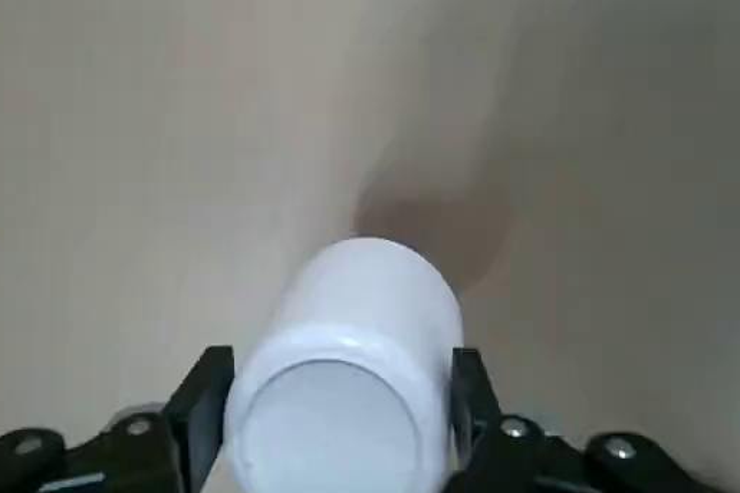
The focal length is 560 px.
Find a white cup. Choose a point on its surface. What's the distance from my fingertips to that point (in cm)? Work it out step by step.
Where the fingertips would meet: pixel (345, 371), depth ≈ 15.6 cm
White cup: pixel (338, 406), depth ≈ 13.3 cm
Forward = object depth - fingertip depth = 13.3 - 15.6 = -2.3 cm
Right of the fingertips ≈ 0.0 cm
Down from the fingertips ≈ 0.1 cm
Distance = √(forward² + right² + down²) = √((-2.3)² + 0.0² + 0.1²) = 2.3 cm
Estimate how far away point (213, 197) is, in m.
0.29
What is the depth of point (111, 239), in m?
0.30
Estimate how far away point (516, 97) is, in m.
0.27
